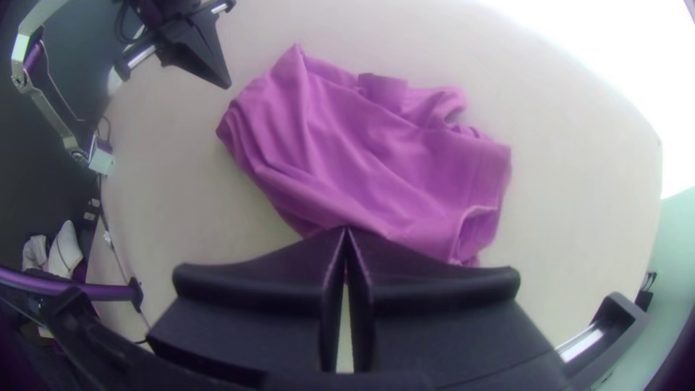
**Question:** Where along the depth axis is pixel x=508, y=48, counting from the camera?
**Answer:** 9.9 inches

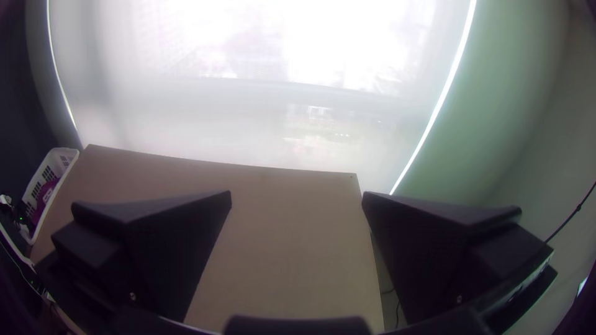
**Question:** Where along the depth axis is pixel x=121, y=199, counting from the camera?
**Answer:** 19.6 inches

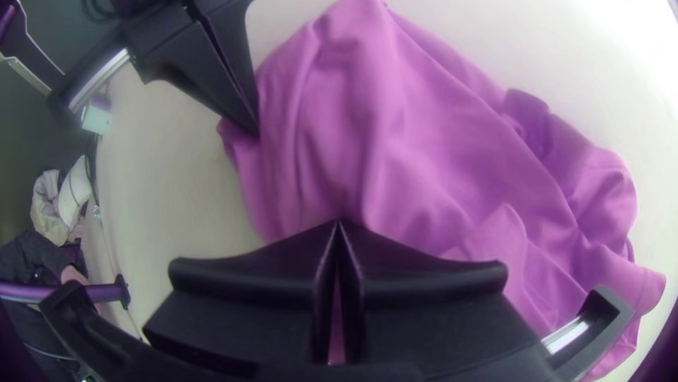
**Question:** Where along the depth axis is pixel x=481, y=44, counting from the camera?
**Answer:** 5.3 inches

